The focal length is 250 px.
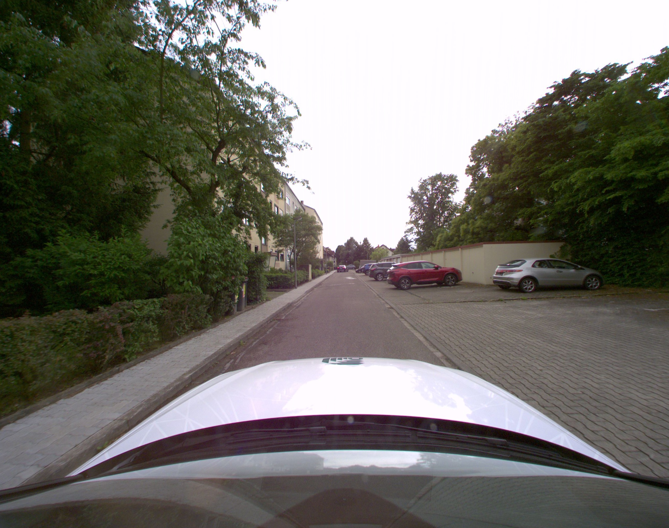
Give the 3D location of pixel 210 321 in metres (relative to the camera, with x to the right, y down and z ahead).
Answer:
(-3.11, 1.42, 6.04)

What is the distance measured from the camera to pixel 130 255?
471 cm

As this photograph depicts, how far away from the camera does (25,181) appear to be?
244 inches

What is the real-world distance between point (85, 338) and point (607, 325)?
369 inches

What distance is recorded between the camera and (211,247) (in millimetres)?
5642

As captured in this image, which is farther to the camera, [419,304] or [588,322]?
[419,304]

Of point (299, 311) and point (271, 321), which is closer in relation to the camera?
point (271, 321)

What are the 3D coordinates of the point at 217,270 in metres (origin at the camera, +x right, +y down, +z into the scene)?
(-2.91, 0.18, 6.00)

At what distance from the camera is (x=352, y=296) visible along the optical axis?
38.3ft

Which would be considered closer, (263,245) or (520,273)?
(520,273)

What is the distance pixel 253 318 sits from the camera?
7005 mm

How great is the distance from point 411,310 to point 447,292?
15.9 ft

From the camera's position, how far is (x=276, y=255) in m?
26.1

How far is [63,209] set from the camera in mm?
7185

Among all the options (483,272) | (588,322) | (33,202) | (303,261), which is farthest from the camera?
(303,261)

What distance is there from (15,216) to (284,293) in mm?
9104

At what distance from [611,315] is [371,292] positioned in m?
8.84

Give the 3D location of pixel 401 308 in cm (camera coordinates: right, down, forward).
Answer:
(208, 151, 830)

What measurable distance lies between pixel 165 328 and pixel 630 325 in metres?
9.58

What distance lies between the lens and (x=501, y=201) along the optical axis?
24.4 metres

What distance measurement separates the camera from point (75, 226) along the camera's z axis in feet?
22.3

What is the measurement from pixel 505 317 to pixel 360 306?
440 centimetres

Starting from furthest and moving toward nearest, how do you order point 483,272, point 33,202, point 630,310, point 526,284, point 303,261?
point 303,261 > point 483,272 > point 526,284 > point 630,310 > point 33,202
